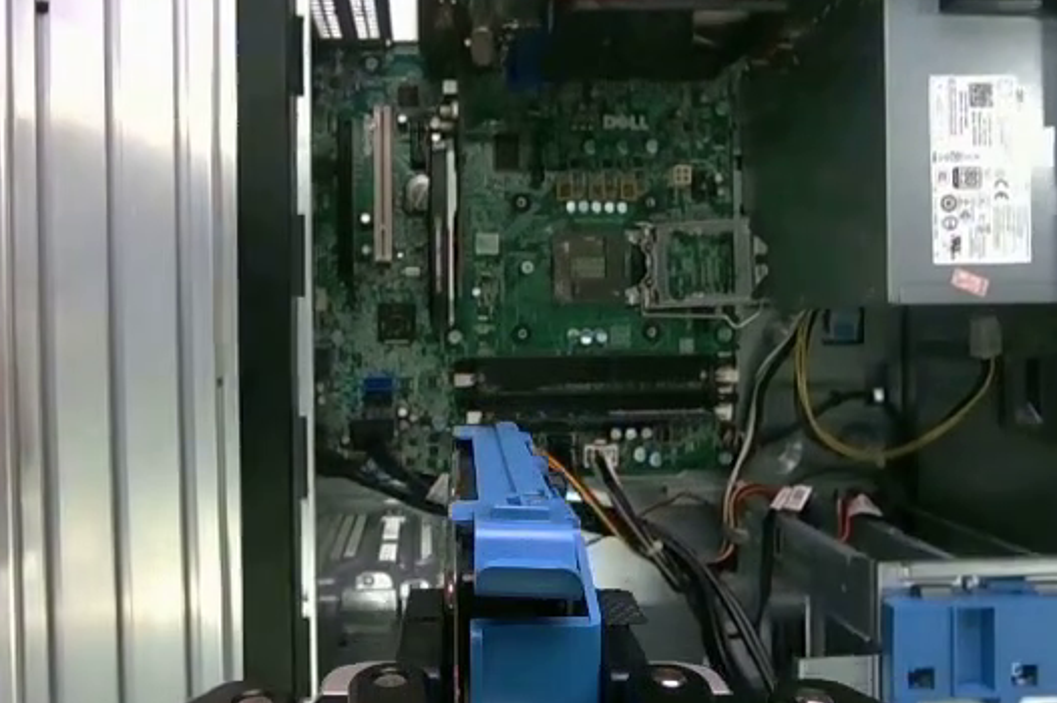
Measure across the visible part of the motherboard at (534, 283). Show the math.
Physical size ≈ 19.8 cm
Endpoints: (534, 85), (534, 432)
Apparent size = 432 - 85 = 347 px
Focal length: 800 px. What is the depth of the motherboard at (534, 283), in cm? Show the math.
Depth = focal length · physical size / apparent size = 800 · 19.8 / 347 = 45.6 cm
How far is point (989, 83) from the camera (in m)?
0.326
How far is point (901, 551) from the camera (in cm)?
34.2
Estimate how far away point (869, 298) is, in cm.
33.7
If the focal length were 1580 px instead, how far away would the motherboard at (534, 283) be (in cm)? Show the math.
Depth = focal length · physical size / apparent size = 1580 · 19.8 / 347 = 90.2 cm
